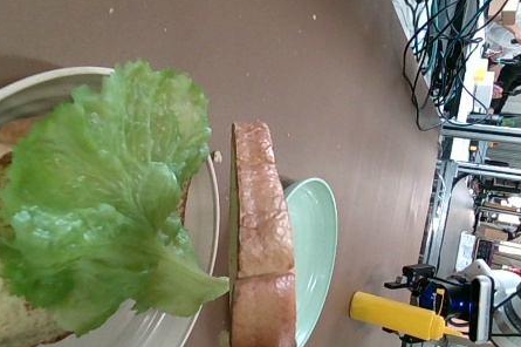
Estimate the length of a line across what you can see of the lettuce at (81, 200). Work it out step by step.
Real span ≈ 7.3 cm
Edge pixels: (2, 209), (182, 190)
Span in pixels = √((182 − 2)² + (209 − 190)²) = 181 px
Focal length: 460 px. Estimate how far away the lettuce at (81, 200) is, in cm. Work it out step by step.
Depth = focal length × real span ÷ span in pixels = 460 × 7.3 ÷ 181 = 18.6 cm
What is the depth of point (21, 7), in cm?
20.0
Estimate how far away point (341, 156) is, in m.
0.615
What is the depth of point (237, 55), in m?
0.354
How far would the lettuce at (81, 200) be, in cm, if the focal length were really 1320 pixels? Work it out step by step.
Depth = focal length × real span ÷ span in pixels = 1320 × 7.3 ÷ 181 = 53.2 cm
